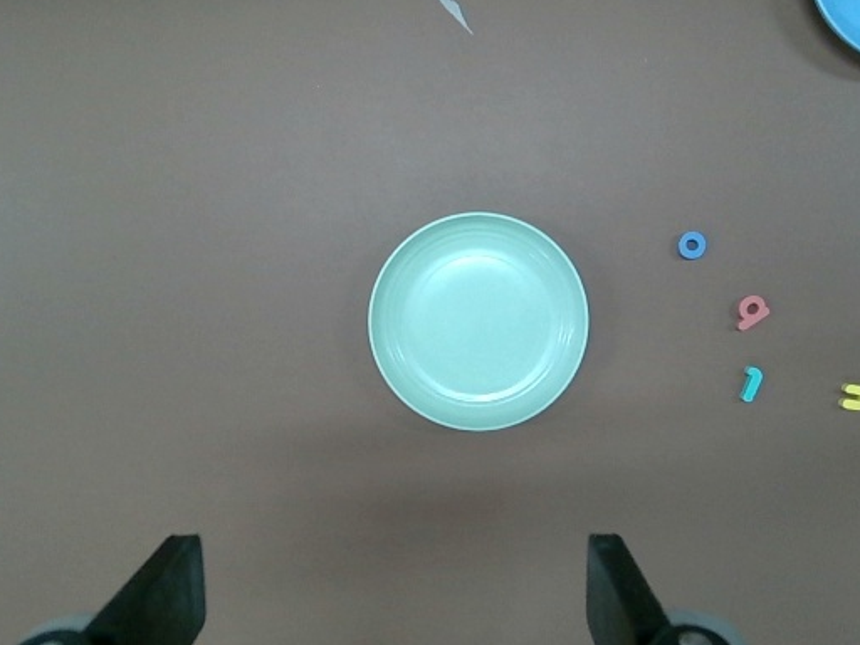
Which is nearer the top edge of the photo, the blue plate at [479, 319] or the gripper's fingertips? the blue plate at [479, 319]
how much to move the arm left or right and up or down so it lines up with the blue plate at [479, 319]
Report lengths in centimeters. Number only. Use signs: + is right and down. [5, -1]
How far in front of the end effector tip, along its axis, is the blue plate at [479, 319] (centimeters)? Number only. 44
